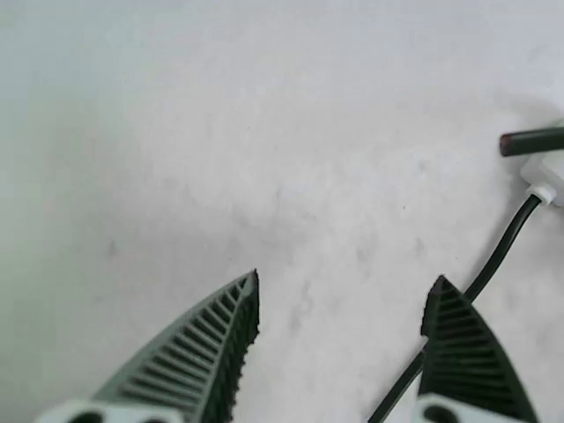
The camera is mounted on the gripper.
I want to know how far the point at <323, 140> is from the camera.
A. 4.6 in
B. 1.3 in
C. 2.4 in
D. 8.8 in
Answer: D
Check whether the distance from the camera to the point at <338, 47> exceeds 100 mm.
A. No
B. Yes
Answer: B
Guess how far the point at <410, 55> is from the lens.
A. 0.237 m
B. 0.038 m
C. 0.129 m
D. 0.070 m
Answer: A
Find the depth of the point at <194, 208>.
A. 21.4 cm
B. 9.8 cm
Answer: A
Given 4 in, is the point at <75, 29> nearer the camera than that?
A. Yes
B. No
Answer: B
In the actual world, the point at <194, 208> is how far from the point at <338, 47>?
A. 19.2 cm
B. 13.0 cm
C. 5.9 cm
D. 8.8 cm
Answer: B
